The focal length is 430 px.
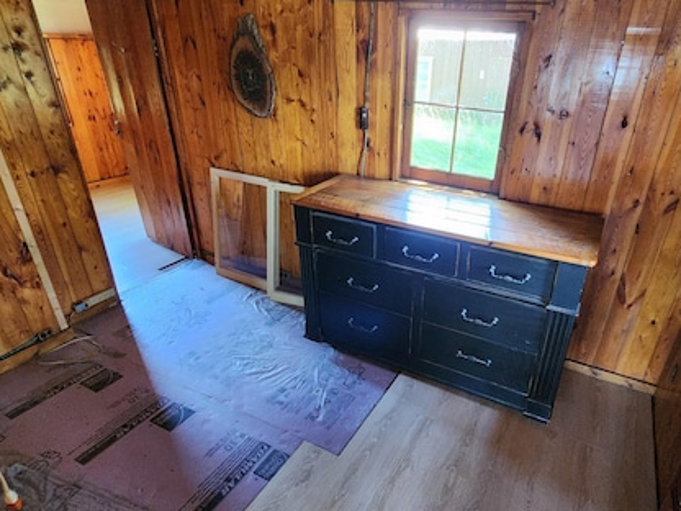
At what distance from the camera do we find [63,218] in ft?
9.31

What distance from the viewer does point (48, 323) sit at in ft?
9.23

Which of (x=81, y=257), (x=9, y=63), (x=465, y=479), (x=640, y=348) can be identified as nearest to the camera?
(x=465, y=479)

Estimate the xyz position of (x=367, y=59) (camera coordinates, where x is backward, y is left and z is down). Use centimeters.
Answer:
(-236, -17, -105)

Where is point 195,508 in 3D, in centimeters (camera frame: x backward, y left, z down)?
(-173, 55, 99)

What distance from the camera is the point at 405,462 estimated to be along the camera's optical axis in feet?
5.95

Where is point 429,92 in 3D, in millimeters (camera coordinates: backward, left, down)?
(-2281, -493, -862)

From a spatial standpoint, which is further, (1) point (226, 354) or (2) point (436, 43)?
(1) point (226, 354)

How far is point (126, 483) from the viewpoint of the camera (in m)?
1.86

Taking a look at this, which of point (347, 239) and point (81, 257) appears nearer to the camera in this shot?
point (347, 239)

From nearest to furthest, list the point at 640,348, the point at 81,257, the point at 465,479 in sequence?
the point at 465,479, the point at 640,348, the point at 81,257

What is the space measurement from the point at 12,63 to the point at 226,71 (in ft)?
3.46

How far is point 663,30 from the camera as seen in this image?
1.60 m

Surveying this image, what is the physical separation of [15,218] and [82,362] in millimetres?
854

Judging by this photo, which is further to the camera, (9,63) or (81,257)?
(81,257)

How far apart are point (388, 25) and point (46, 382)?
2.59 m

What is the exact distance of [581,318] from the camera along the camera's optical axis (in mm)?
2167

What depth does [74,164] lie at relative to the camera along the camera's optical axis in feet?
9.27

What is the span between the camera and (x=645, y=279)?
192cm

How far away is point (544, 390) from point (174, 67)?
3101 millimetres

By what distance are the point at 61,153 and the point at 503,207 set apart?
2515 mm

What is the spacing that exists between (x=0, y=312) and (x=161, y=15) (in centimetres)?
204

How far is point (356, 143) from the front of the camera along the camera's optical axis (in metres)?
2.59
